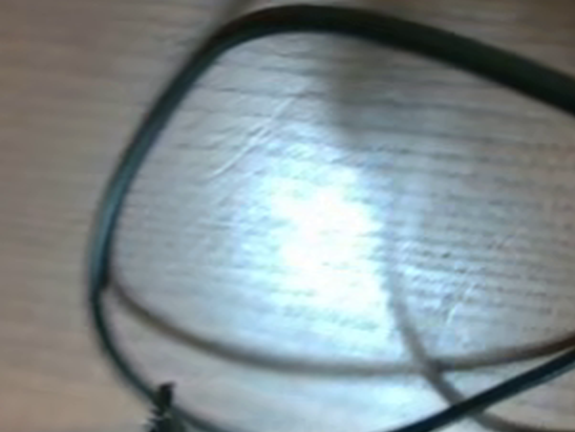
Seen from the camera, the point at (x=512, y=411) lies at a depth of 0.16 meters.
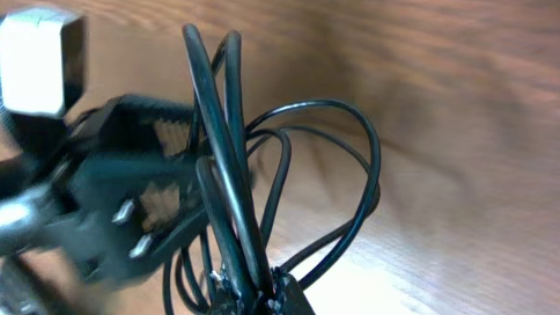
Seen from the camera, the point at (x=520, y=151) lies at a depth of 0.26 meters.
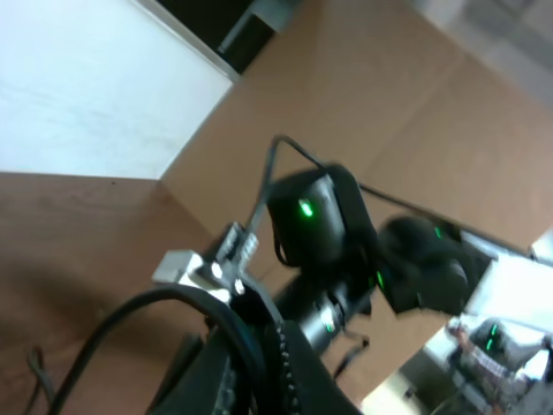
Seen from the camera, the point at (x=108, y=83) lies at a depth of 0.68 meters.
